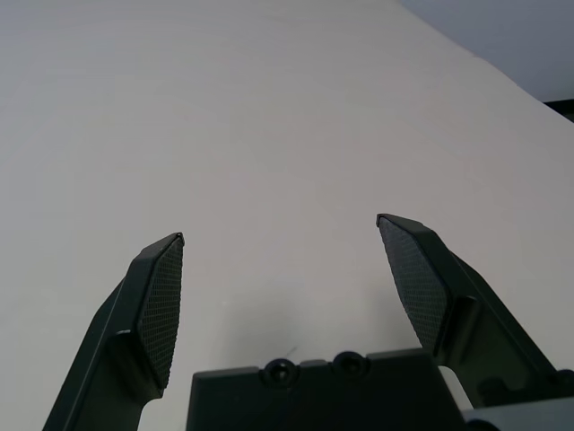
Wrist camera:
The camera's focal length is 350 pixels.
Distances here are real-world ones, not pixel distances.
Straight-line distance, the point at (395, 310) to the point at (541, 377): 0.15 m.
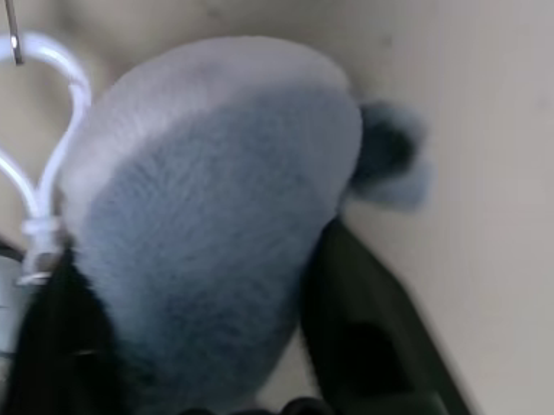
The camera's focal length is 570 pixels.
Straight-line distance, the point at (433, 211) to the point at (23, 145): 0.14 m.
